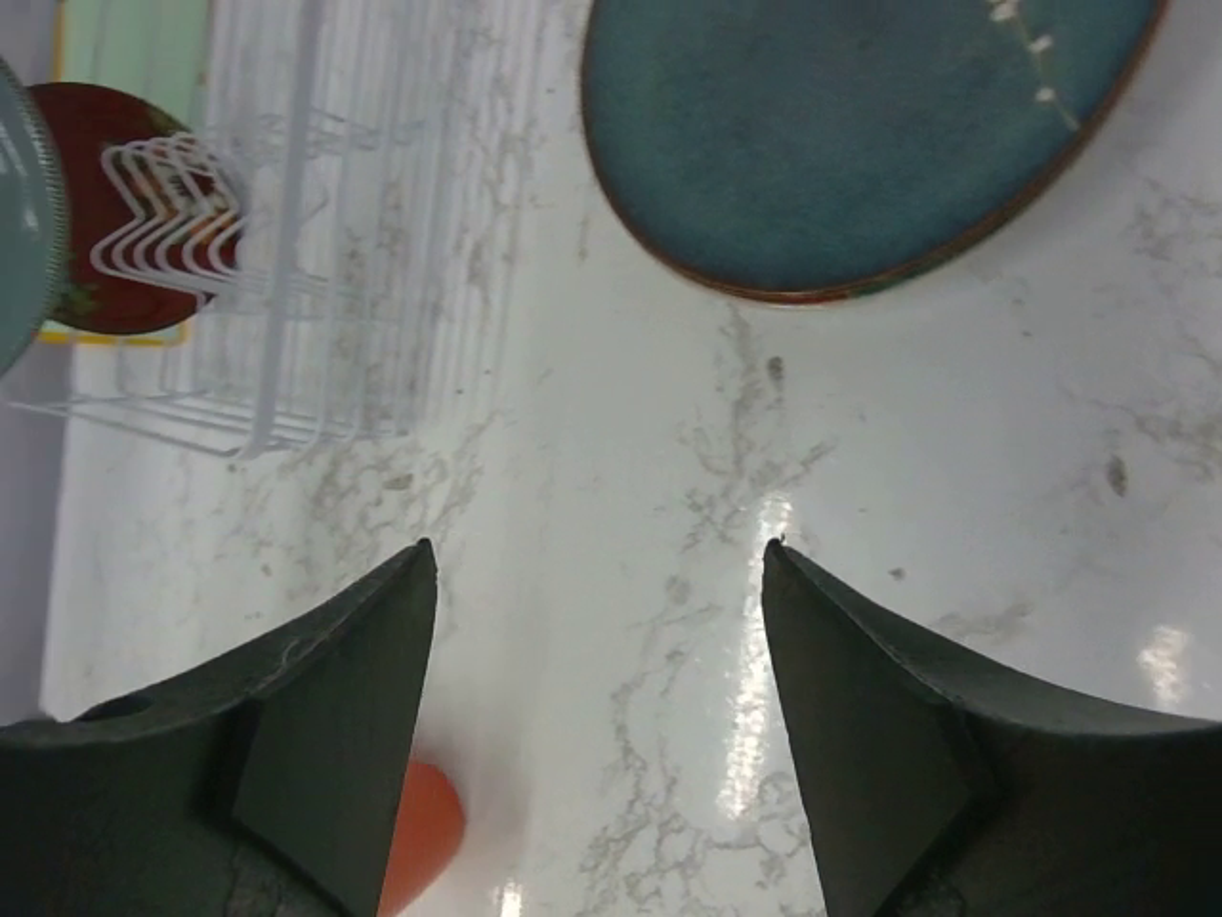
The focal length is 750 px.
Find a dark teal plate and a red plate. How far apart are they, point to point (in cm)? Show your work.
Dark teal plate: pixel (799, 151), depth: about 29.1 cm
Red plate: pixel (90, 119), depth: about 47.8 cm
Offset in the image plane: about 42.2 cm
Depth offset = 47.8 - 29.1 = 18.7 cm
Distance = sqrt(offset in the image plane^2 + depth offset^2) = sqrt(42.2^2 + 18.7^2) = 46.2 cm
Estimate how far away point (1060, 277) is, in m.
0.261
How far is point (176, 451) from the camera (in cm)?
59.1
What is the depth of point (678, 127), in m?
0.316
